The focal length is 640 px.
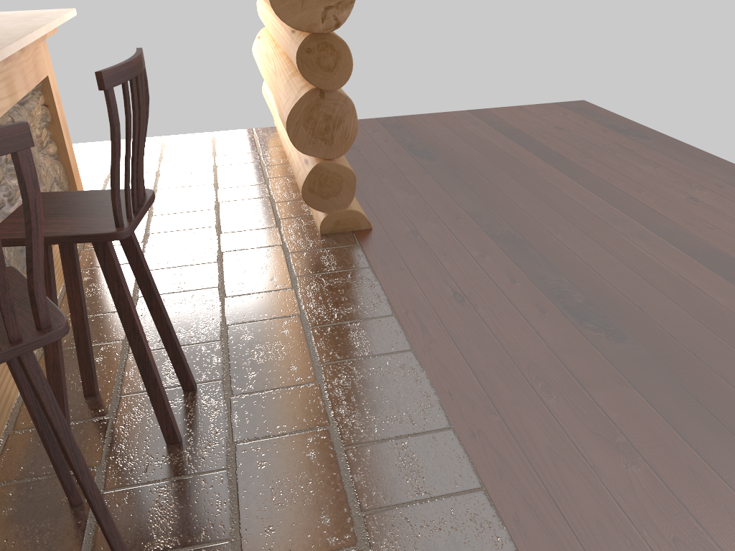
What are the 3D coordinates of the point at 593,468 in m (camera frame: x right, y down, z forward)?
(0.77, 0.66, 2.16)

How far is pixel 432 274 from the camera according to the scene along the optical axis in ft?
11.2

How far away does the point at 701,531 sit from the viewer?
192cm

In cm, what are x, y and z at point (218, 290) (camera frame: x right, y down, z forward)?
(-78, 8, 332)

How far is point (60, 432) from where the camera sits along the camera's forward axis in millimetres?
1584

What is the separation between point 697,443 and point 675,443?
0.07 metres

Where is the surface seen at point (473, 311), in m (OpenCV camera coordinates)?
(0.51, 0.17, 3.07)

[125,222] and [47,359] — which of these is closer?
[125,222]

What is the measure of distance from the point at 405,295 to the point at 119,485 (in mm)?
1601

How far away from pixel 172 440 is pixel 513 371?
137 centimetres

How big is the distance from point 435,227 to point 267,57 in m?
2.08

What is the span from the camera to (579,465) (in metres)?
2.17

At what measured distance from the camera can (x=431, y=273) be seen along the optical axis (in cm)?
342

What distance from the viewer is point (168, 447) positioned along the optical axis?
90.7 inches

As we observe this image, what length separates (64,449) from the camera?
1.60 metres

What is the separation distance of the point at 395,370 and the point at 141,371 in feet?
3.34

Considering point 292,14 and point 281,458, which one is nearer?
point 281,458

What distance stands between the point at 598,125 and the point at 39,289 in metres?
5.51

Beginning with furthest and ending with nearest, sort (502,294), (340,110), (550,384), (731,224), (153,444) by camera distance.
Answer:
(731,224)
(340,110)
(502,294)
(550,384)
(153,444)

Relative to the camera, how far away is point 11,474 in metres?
2.21

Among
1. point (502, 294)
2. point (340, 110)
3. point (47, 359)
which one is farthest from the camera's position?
point (340, 110)

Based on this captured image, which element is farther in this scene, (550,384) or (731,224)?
(731,224)

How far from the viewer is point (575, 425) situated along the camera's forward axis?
92.4 inches
